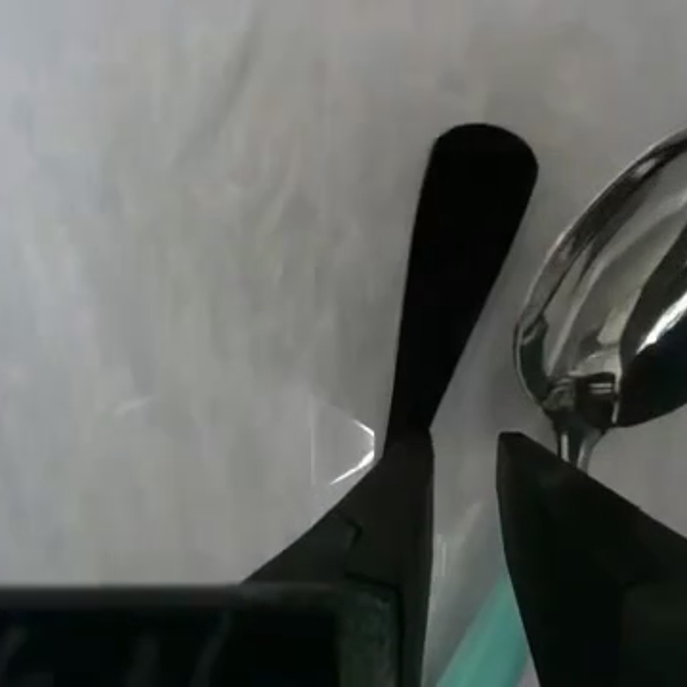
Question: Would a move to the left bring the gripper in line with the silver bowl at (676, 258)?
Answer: No.

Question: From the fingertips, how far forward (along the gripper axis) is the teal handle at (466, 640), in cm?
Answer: Something like 0.8 centimetres.

